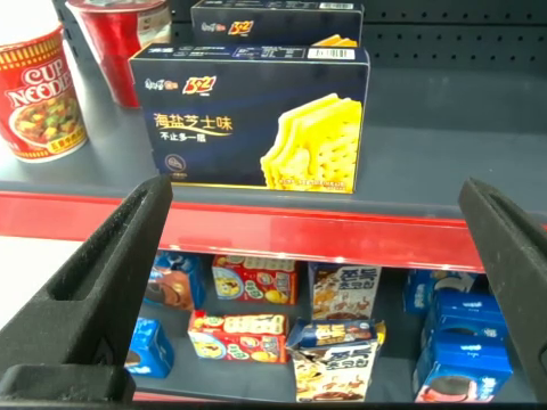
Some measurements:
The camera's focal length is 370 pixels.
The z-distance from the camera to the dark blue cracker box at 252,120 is 29.1 centimetres.
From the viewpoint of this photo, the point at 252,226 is 32.1 centimetres away.
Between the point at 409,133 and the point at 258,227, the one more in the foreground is the point at 258,227.
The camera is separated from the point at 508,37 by 49.6 centimetres.
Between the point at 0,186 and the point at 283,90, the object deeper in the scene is the point at 0,186.
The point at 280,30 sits 36.2 centimetres from the camera.
